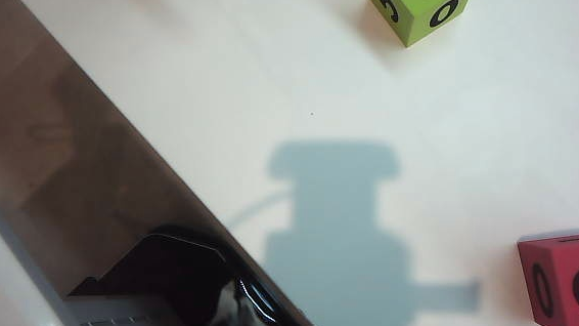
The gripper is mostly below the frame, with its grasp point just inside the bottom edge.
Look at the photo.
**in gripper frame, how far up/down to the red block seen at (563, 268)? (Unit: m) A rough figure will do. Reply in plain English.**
The up/down offset of the red block seen at (563, 268) from the tool axis, in the gripper's frame, is 0.11 meters down.

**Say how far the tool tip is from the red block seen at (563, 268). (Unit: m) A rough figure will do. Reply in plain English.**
Right now, the red block seen at (563, 268) is 0.23 meters from the gripper tips.

